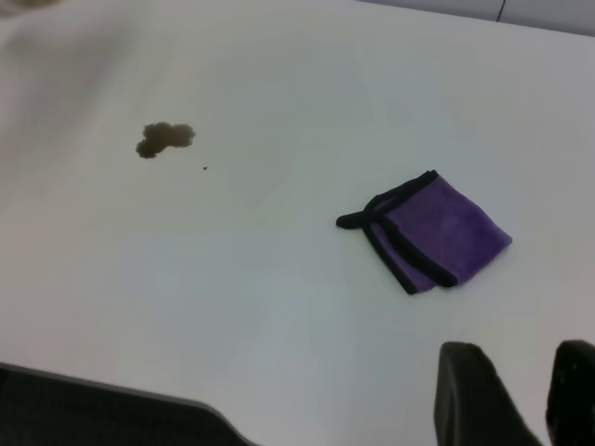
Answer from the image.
Give me the depth of the stain near (165, 137). (in centimeters)
Answer: 62.1 cm, roughly.
Give me the depth of the spot at (363, 94). (in centimeters)
Answer: 66.3 cm, roughly.
Give me the depth of the spot at (209, 179). (in centimeters)
Answer: 59.1 cm, roughly.
Give me the depth of the spot at (349, 387). (in centimeters)
Answer: 47.4 cm, roughly.
Give me the depth of the spot at (413, 378). (in centimeters)
Answer: 47.9 cm, roughly.
Give me the depth of the rag near (433, 230). (in centimeters)
Answer: 54.9 cm, roughly.
Need depth of the spot at (209, 91) from the camera. (in centimeters)
Answer: I'd say 66.1 cm.
Along the viewing direction, how far away is the spot at (189, 99) in centimeters?
Answer: About 65.3 cm.
